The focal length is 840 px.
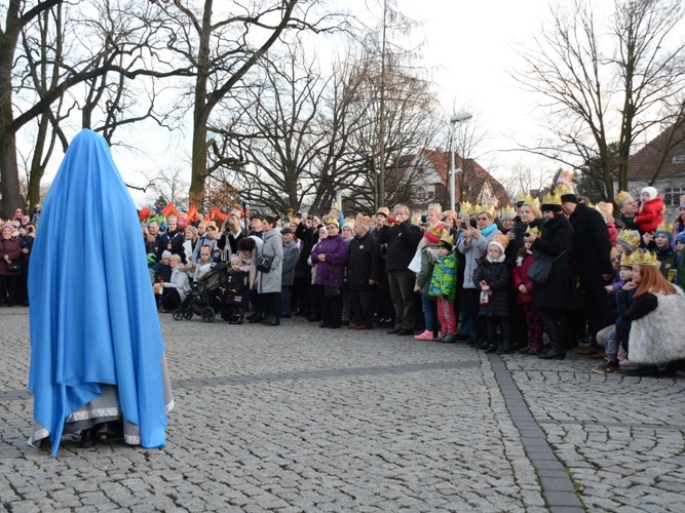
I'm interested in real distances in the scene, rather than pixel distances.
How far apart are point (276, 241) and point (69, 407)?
10.00 m

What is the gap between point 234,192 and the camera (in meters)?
33.0

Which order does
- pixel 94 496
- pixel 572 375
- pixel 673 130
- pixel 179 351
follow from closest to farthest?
pixel 94 496 → pixel 572 375 → pixel 179 351 → pixel 673 130

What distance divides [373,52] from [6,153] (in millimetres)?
12730

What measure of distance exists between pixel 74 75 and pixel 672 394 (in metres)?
21.8

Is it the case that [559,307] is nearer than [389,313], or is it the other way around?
[559,307]

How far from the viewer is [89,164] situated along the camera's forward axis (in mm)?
5943

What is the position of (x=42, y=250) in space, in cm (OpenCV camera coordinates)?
(-212, -4, 589)

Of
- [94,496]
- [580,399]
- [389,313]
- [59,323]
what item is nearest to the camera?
[94,496]

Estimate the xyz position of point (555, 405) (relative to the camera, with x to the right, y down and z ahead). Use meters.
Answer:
(1.91, 1.34, 7.51)

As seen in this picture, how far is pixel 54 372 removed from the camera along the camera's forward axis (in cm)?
566

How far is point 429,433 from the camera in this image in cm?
626

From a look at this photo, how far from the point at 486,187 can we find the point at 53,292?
57.2 m

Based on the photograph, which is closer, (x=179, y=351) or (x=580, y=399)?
(x=580, y=399)

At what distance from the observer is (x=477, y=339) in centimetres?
1227

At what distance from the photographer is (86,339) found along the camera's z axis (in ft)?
18.7

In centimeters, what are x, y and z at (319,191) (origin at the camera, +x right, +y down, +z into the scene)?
(-117, -337, 4312)

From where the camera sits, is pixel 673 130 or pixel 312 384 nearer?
pixel 312 384

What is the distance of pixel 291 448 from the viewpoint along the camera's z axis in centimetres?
581

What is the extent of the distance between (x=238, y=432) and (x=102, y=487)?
160 cm

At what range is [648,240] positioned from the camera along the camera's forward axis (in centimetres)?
1092

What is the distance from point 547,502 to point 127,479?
246 centimetres

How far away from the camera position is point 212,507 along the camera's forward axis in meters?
4.50
